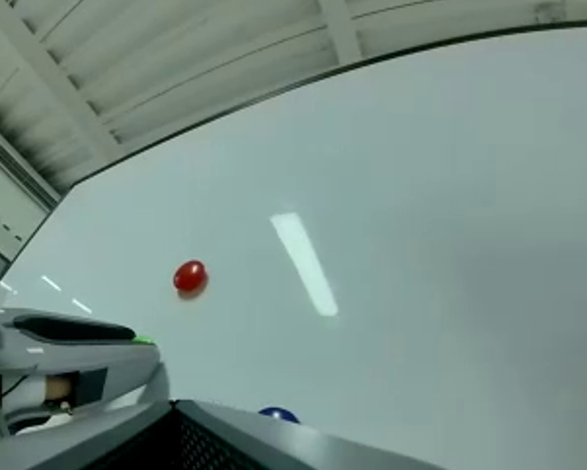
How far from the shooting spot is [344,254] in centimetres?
21.0

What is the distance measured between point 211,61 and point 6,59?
1.58 meters

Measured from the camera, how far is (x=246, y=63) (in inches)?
59.08

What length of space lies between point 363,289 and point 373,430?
0.08 m

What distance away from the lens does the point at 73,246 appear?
37.9cm

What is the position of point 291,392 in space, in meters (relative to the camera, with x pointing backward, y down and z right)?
(-0.153, 0.084, 0.003)

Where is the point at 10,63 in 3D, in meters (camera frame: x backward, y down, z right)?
(-1.345, -1.358, -1.878)

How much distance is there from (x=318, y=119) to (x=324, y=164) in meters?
0.10

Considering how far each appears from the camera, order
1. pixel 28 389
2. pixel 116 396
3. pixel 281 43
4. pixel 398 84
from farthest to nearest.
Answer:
pixel 281 43
pixel 398 84
pixel 116 396
pixel 28 389

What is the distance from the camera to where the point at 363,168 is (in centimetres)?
26.6

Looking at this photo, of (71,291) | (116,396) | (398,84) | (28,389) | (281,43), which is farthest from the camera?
(281,43)

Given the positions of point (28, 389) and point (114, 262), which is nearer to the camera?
point (28, 389)

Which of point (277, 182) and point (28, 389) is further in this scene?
point (277, 182)

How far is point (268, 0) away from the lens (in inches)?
49.88

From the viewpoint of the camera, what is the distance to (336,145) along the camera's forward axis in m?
0.30

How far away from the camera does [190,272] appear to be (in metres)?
0.23

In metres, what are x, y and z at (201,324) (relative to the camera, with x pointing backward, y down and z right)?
(-0.202, 0.065, -0.063)

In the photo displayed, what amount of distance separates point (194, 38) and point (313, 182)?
1.58m

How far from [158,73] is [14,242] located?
4.04 meters

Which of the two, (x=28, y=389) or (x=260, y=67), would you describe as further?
(x=260, y=67)

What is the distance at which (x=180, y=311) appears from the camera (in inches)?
8.52

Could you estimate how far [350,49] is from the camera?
4.209 ft

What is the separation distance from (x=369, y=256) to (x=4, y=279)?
67.0cm
